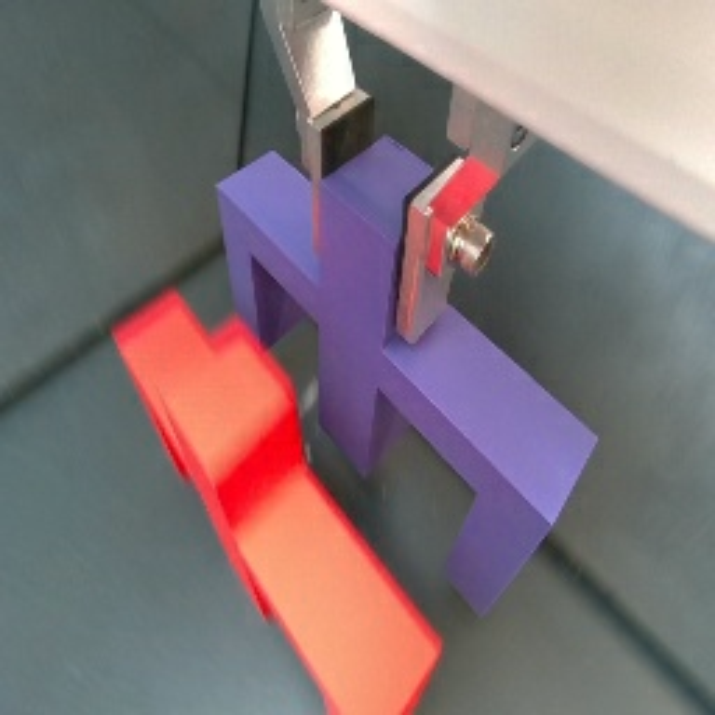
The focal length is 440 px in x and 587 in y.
Guess how far the surface at (372, 275) is from the lens. Measure in inches. Answer in JSON.
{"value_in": 5.2}
From the camera, how far is the surface at (222, 87) in inches? Answer in JSON.
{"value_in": 12.4}
Is the surface at (275, 478) less than 9 inches from the camera? Answer in JSON.
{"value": true}
Checking: how far is the surface at (300, 252) from my camera right now in inches? Answer in JSON.
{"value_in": 6.6}
Tell me the distance from the camera to the surface at (671, 640). Measure in inches. Answer in JSON.
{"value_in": 7.1}
